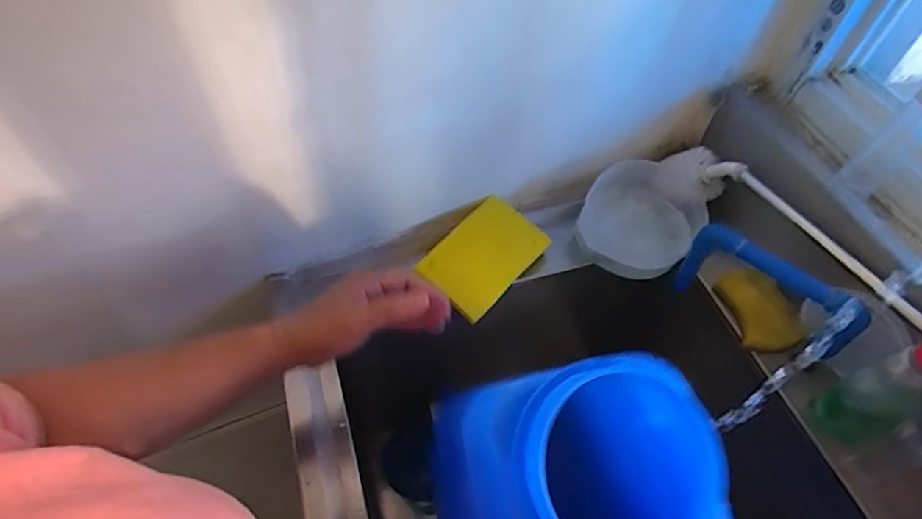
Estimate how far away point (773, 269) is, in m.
0.592
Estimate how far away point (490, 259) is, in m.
0.661
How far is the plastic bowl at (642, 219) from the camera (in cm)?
72.4
